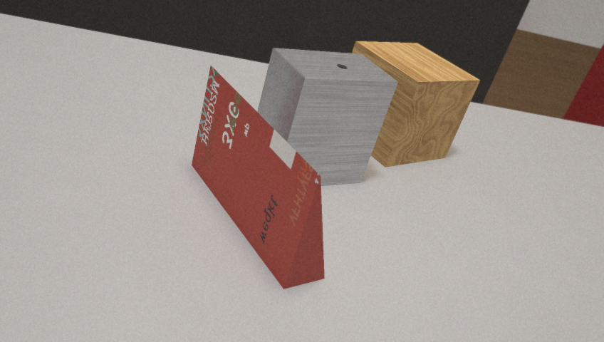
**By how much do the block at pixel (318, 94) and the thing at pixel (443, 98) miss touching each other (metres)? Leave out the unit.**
0.028

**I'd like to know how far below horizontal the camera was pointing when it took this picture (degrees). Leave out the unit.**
30

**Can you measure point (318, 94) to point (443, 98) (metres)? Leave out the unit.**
0.113

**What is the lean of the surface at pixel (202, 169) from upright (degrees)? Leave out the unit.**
0

